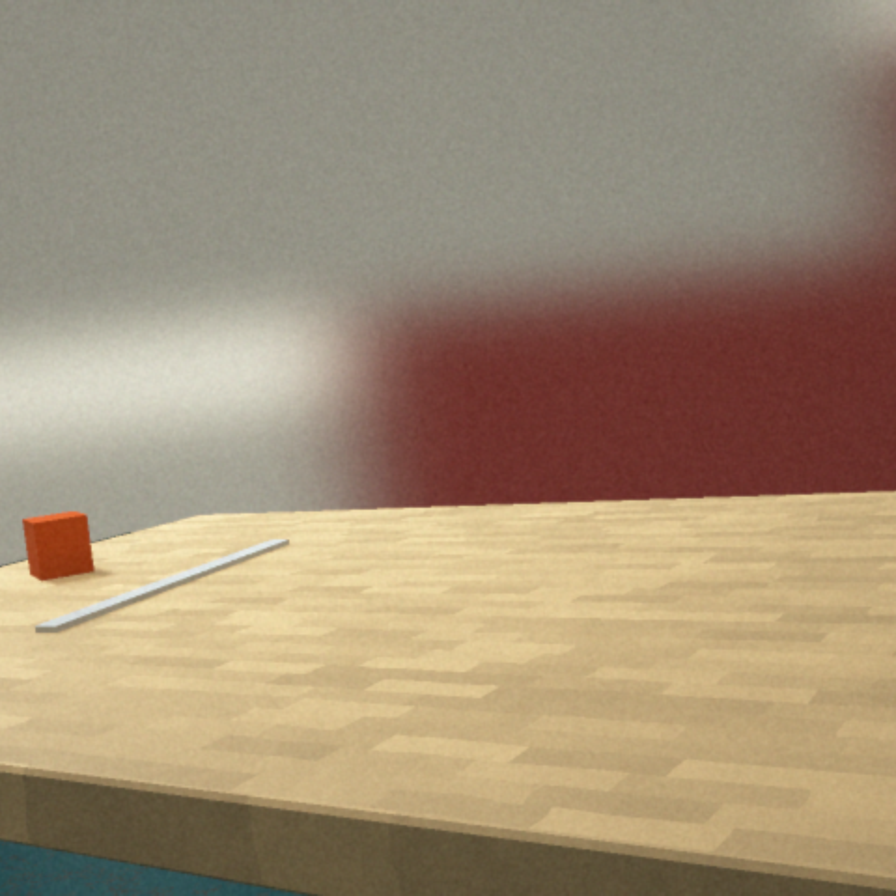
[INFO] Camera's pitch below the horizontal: 5°
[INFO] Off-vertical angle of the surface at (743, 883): 0°
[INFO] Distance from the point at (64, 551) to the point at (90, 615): 188 mm
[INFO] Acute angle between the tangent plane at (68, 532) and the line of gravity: 0°
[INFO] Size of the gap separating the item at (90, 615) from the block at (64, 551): 101 mm
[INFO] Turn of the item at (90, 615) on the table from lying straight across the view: 68°
